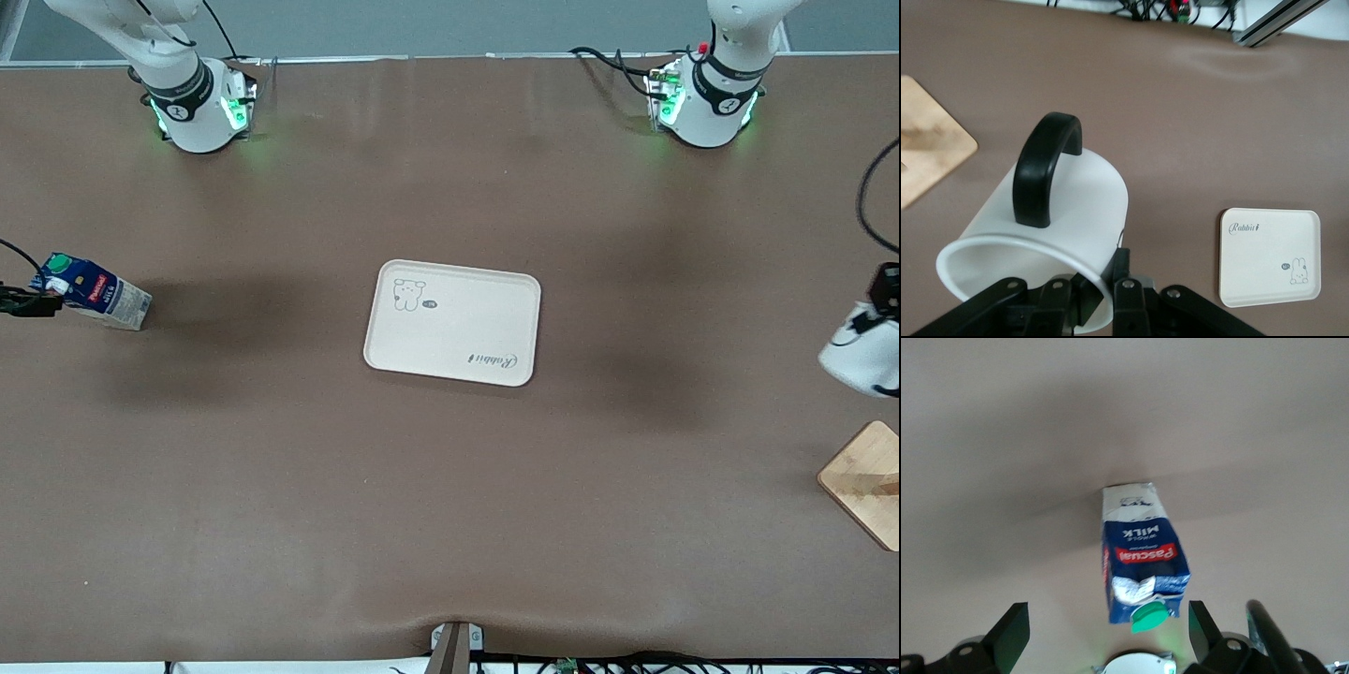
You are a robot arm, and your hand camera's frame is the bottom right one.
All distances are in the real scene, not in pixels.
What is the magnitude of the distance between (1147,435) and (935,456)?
28.2 cm

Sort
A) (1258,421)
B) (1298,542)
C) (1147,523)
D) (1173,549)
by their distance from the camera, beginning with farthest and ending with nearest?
(1298,542)
(1258,421)
(1147,523)
(1173,549)

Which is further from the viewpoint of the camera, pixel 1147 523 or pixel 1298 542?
pixel 1298 542

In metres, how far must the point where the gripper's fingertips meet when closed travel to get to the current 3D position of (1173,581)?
0.073

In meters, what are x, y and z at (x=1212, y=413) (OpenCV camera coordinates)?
(0.111, -0.121, 0.350)

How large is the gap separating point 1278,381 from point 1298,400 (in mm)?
41

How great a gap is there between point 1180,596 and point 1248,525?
0.274 meters

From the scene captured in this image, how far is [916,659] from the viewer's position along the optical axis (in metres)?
0.098

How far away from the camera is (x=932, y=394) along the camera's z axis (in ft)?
1.041

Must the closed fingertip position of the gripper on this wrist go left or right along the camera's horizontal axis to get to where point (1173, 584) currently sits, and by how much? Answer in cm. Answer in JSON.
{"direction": "right", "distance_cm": 4.8}

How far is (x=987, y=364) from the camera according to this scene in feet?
1.004

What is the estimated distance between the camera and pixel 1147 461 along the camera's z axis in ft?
1.242

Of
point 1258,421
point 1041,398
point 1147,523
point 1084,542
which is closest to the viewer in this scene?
point 1147,523

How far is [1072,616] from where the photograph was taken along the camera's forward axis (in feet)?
1.743

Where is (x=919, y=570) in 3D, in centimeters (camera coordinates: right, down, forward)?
(-34.6, 10.5, 44.8)

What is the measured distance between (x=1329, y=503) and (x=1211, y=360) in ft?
1.004

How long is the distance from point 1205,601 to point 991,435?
1.546 feet

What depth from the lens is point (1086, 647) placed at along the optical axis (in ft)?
1.919

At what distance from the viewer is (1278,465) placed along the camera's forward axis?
39.4cm

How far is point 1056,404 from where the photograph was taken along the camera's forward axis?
1.091ft

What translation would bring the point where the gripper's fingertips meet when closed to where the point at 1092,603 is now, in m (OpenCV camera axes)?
(-0.054, 0.125, 0.353)

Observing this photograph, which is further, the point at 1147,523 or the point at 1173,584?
the point at 1147,523

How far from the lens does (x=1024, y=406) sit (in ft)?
1.087

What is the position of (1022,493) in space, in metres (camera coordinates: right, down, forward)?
(-0.150, -0.020, 0.389)

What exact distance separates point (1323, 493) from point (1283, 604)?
0.258 metres

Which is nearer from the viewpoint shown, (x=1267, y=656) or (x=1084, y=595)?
(x=1267, y=656)

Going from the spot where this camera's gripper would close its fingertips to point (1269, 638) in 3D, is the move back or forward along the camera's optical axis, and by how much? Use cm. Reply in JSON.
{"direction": "back", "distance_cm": 6.0}
